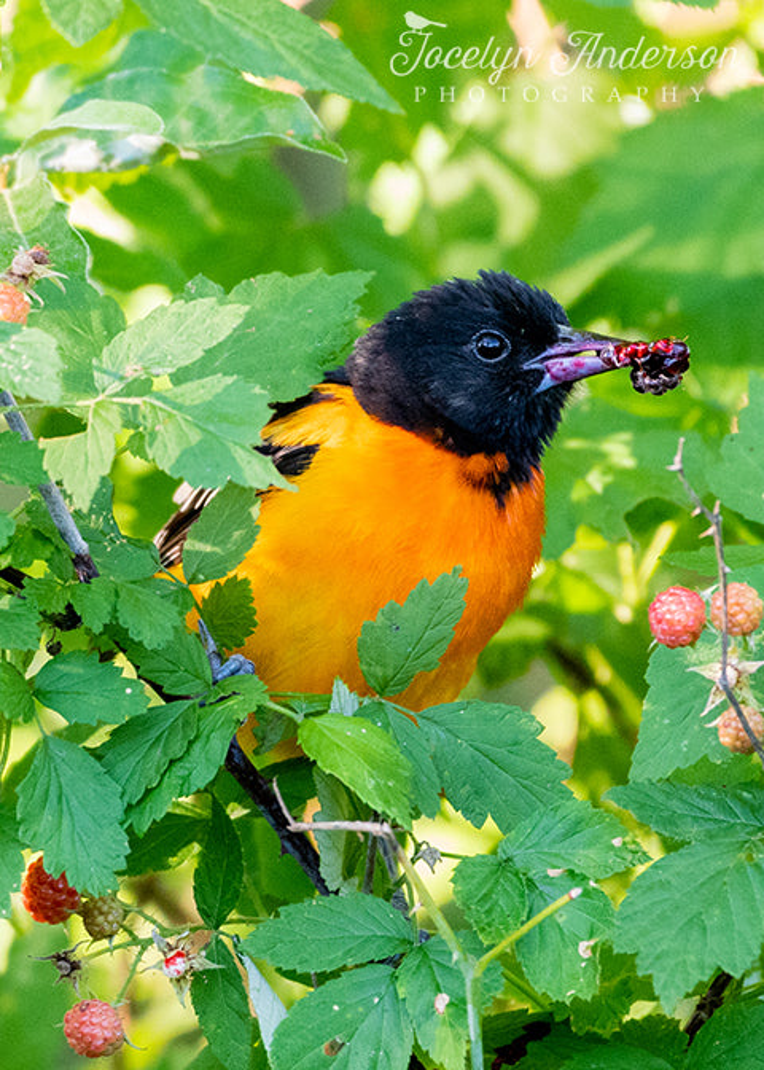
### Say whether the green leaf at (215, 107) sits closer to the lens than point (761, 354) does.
Yes

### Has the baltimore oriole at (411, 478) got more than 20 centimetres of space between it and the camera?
Yes

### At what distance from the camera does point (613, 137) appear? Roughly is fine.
Around 37 centimetres

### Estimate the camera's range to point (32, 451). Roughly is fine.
Around 22 centimetres

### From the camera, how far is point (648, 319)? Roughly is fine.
Around 36 centimetres

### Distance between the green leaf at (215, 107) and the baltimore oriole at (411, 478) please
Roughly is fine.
Around 7 centimetres

